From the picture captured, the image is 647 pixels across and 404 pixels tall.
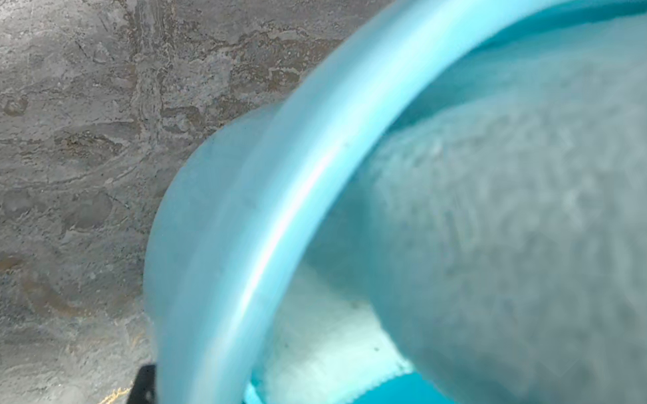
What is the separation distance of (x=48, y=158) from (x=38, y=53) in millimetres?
60

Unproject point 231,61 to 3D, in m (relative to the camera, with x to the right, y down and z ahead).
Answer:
(-0.057, -0.083, 0.272)

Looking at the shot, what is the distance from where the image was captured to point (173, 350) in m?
0.07

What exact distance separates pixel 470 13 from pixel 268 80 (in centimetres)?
22.9

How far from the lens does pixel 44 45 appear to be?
223 millimetres

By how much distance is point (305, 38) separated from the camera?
0.29 meters

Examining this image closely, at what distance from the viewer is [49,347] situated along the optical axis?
0.21 metres

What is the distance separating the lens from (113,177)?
0.768 ft

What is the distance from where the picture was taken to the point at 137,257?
23.5 centimetres

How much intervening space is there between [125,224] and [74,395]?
8.5cm

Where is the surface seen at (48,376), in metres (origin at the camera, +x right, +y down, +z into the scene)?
(-0.139, 0.086, 0.212)

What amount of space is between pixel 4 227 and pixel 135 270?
7.5 cm

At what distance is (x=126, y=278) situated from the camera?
0.756ft

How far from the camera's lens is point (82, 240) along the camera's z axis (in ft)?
0.74

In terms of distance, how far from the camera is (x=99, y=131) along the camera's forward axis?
233 millimetres

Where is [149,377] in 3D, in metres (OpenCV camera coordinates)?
(-0.030, 0.029, 0.077)
